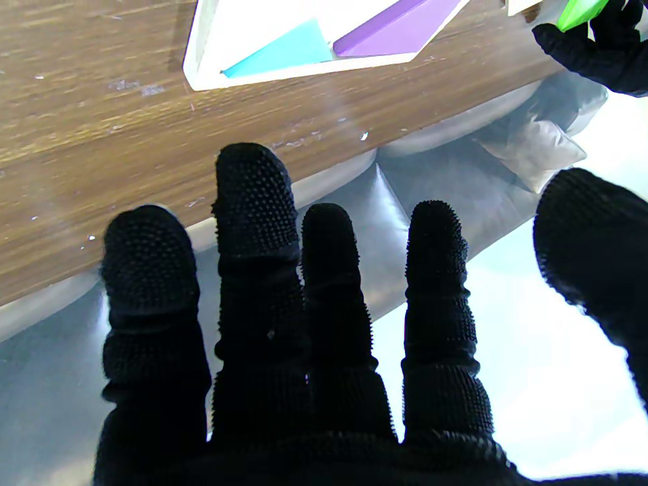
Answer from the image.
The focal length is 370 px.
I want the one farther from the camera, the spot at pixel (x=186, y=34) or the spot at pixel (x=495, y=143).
The spot at pixel (x=495, y=143) is further away.
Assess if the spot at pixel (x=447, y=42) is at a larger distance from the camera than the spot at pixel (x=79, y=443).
Nope
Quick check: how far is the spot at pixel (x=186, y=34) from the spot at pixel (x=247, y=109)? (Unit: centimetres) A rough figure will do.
Approximately 8 cm.
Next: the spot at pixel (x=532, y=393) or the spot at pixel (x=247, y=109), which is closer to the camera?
The nearer one is the spot at pixel (x=247, y=109).
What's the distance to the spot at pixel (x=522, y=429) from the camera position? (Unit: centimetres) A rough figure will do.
56 cm or so.
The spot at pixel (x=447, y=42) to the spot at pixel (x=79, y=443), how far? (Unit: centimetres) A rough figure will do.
Roughly 51 cm.
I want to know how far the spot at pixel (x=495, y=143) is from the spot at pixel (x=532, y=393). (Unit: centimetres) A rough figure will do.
My estimate is 41 cm.
